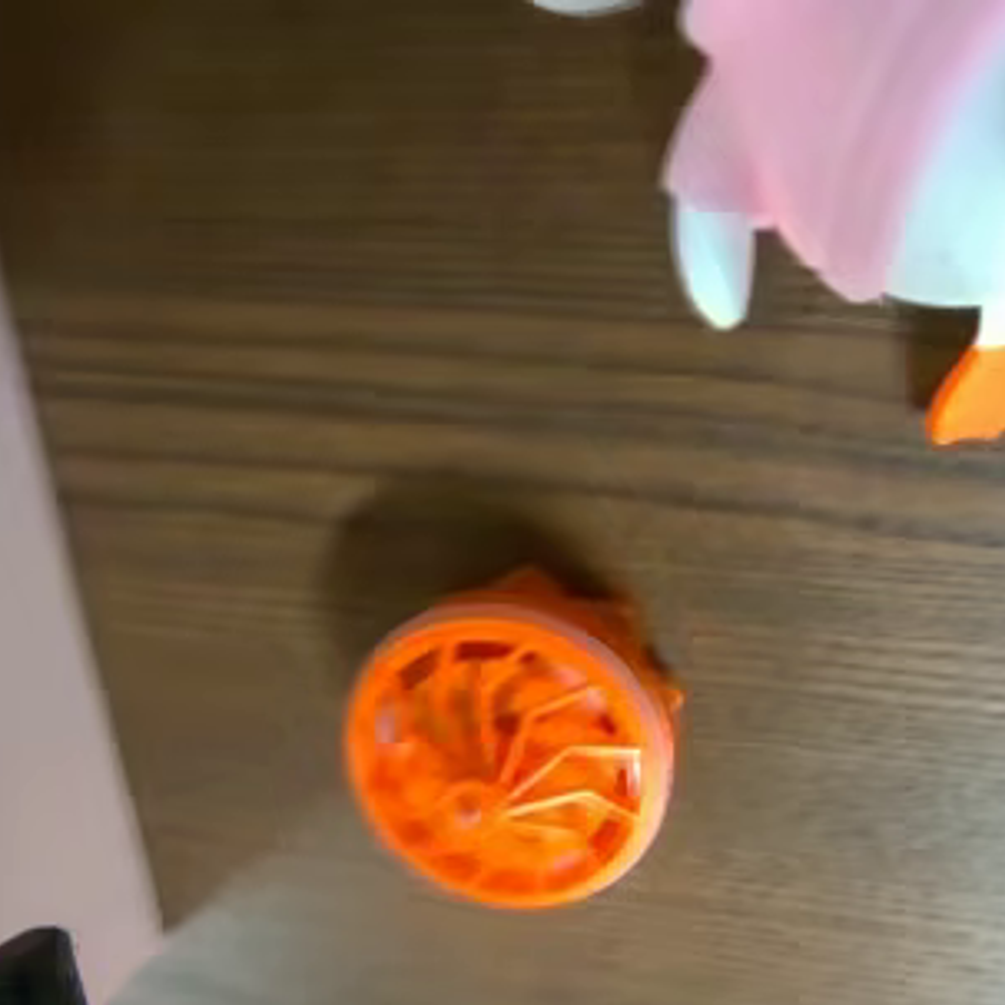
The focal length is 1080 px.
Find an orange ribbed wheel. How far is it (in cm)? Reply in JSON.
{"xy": [509, 728], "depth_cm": 16.4}
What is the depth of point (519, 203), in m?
0.16
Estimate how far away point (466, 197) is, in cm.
16.3
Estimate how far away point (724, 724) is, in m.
0.18
